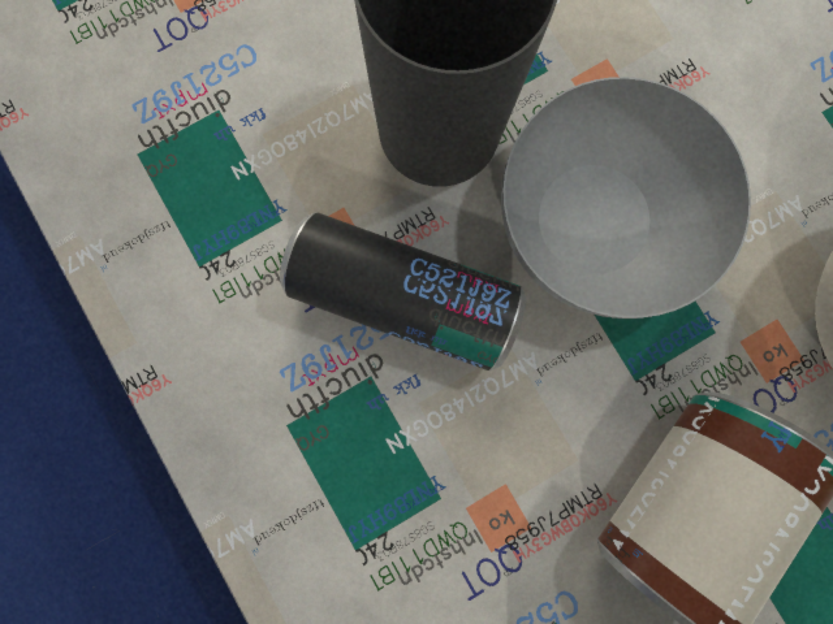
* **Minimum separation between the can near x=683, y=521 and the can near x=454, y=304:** 10.0 cm
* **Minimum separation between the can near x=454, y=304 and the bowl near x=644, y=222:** 0.7 cm
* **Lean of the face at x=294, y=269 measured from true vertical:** 63°
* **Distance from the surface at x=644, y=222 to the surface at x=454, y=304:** 15.0 cm
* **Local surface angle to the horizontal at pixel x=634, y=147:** 40°
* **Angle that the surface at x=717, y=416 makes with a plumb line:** 23°
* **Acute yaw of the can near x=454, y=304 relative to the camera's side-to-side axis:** 20°
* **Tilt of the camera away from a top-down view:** 5°
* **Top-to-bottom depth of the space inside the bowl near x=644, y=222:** 4.7 cm
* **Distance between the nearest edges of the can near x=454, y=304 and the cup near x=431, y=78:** 4.8 cm
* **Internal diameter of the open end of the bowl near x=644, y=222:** 13.4 cm
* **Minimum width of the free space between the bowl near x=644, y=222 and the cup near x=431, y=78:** 0.9 cm
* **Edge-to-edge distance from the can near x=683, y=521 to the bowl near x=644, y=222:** 5.1 cm
